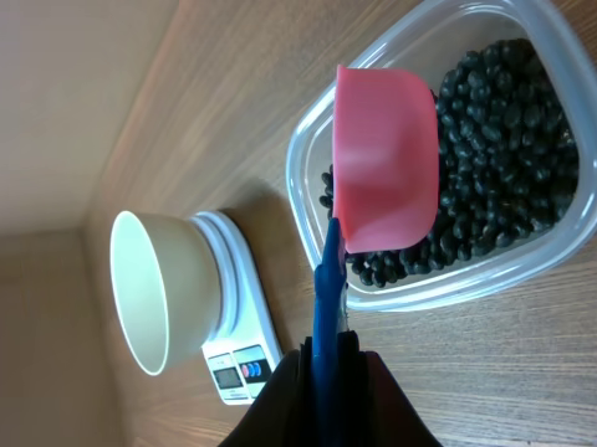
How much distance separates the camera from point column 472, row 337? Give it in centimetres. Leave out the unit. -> 24.1
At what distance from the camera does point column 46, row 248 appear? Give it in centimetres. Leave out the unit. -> 107.5
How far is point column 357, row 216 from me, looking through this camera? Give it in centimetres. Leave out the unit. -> 13.6
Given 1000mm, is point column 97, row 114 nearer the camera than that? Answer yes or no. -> yes
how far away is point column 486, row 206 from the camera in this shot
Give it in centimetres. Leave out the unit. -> 18.5
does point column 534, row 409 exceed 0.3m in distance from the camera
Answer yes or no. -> no
